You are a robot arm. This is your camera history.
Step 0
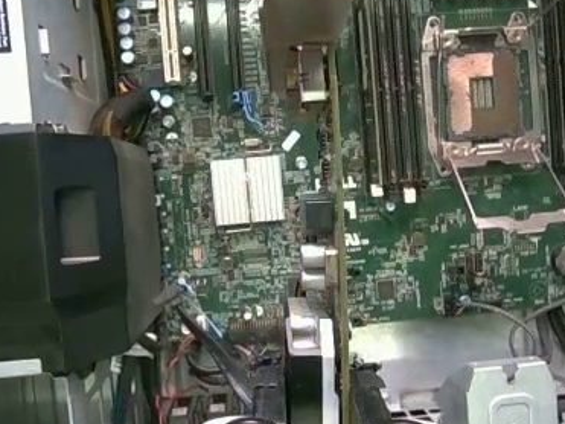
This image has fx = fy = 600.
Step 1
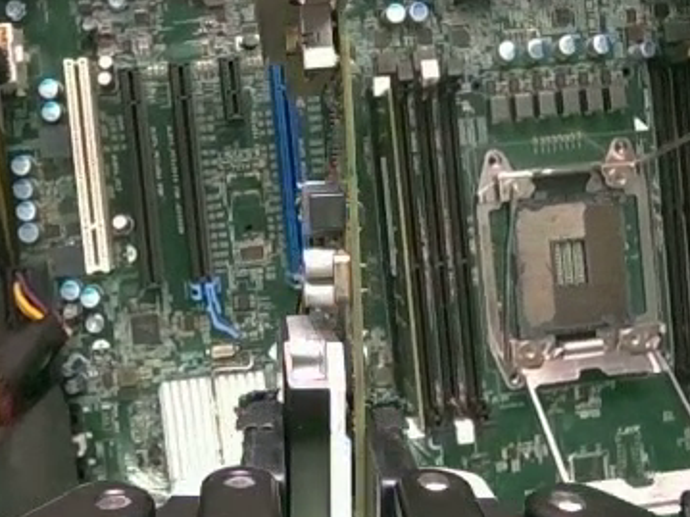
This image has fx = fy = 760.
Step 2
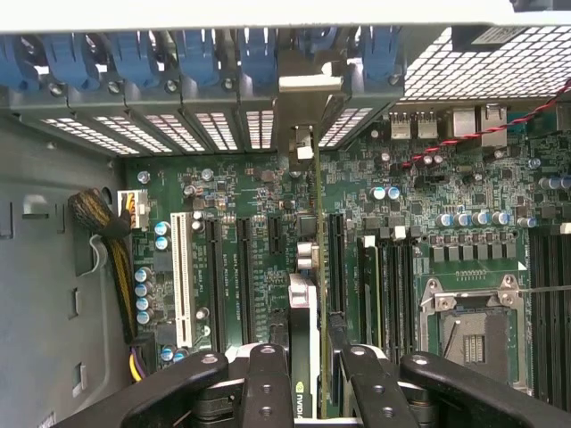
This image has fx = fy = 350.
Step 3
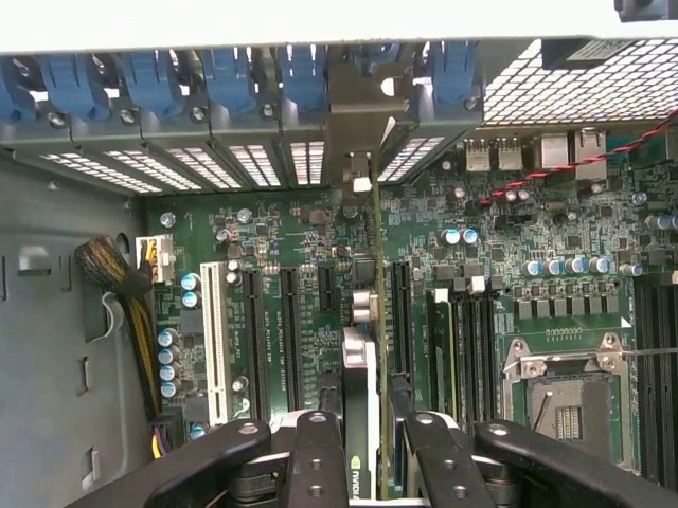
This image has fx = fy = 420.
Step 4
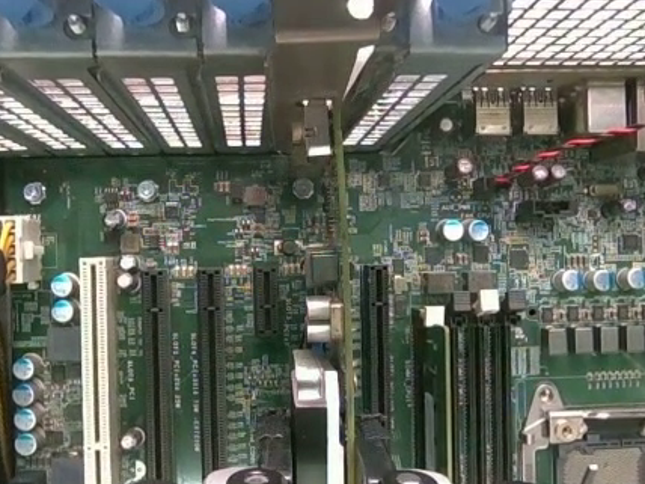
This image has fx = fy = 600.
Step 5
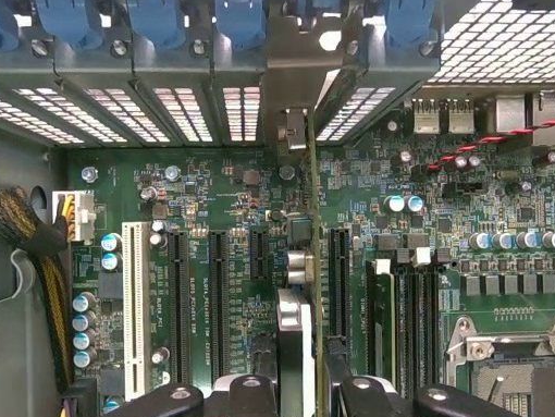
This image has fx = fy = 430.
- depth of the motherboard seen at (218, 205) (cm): 22
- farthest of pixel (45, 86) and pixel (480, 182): pixel (480, 182)
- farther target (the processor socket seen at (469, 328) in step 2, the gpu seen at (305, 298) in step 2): processor socket
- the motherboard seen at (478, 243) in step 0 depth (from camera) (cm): 39
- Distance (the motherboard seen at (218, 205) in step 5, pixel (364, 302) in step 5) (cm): 9
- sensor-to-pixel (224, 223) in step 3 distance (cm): 23
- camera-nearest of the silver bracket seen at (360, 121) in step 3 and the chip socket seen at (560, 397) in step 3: silver bracket
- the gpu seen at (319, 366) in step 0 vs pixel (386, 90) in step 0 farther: pixel (386, 90) in step 0
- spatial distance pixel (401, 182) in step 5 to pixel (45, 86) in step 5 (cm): 17
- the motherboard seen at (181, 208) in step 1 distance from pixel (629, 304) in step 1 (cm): 20
